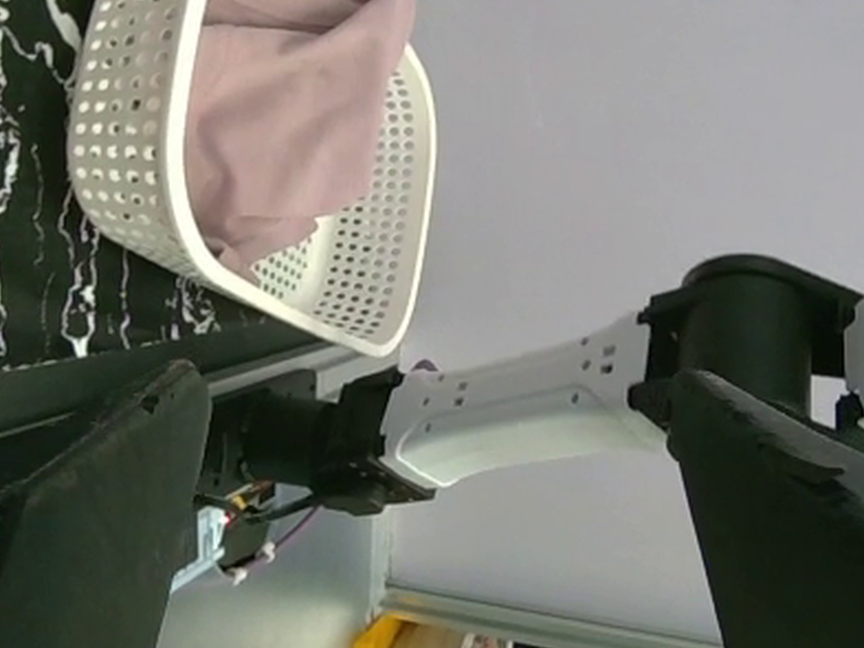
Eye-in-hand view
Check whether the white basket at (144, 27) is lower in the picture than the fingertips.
No.

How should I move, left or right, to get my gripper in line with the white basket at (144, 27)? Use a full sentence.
For alignment with the white basket at (144, 27), the direction of travel is left.

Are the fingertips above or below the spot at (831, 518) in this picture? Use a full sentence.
In the picture, the fingertips are above the spot at (831, 518).

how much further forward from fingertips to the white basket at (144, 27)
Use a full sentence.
The forward distance from the fingertips along the approach axis to the white basket at (144, 27) is 27.6 centimeters.

